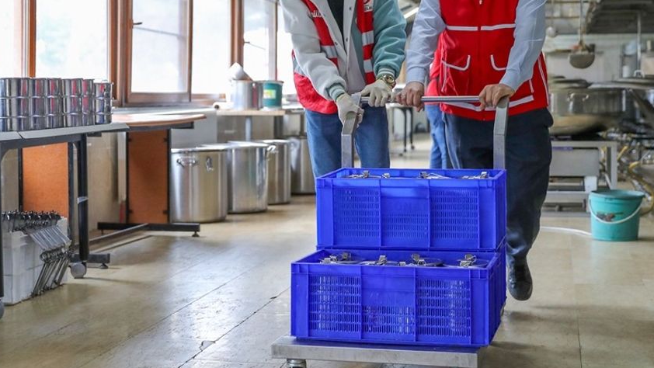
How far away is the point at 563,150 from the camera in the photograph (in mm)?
7197

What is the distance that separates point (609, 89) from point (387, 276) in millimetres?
4993

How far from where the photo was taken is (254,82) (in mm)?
8018

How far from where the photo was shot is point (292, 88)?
12.5 m

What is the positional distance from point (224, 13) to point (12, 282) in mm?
5594

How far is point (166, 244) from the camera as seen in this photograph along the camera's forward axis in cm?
583

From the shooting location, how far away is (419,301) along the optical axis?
2692mm

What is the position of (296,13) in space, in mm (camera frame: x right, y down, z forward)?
(-107, -596, 3302)

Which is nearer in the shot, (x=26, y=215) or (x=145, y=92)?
(x=26, y=215)

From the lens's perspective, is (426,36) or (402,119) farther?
(402,119)

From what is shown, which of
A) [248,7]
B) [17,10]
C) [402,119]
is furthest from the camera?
[402,119]

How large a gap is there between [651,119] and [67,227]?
5.23 meters

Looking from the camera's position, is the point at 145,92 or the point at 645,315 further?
the point at 145,92

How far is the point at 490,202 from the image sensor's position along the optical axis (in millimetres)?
2783

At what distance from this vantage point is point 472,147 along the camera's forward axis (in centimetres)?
360

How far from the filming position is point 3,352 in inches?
131

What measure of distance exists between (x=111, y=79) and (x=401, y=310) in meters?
4.64

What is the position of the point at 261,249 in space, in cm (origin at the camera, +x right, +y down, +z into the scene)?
(-39, 39, 562)

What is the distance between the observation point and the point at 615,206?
5.83 meters

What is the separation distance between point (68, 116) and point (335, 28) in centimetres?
166

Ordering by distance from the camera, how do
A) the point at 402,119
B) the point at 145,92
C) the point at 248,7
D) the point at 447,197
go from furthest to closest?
the point at 402,119 → the point at 248,7 → the point at 145,92 → the point at 447,197

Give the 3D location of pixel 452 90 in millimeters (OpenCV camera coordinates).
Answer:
(457, -342, 3492)

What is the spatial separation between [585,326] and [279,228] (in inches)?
125
